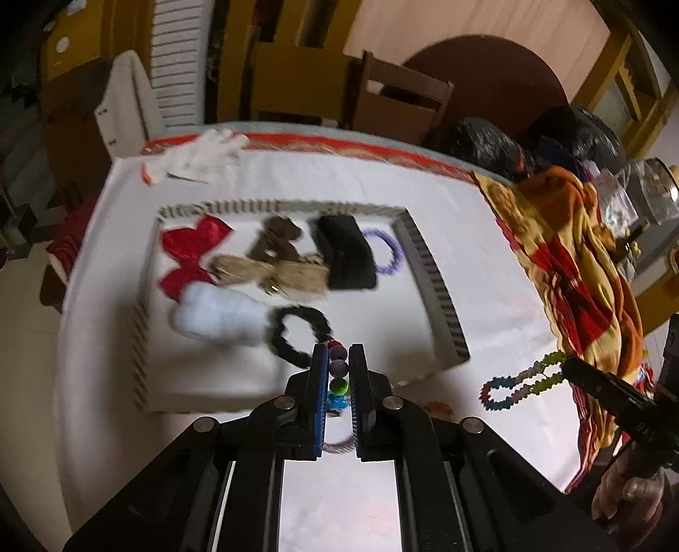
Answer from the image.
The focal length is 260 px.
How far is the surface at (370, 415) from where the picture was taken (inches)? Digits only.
3.1
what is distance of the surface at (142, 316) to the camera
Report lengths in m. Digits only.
0.193
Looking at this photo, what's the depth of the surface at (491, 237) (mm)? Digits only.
465
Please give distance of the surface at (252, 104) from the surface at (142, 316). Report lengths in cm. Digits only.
86.7
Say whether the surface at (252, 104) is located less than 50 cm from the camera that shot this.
No.
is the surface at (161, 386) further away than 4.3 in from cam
Yes.
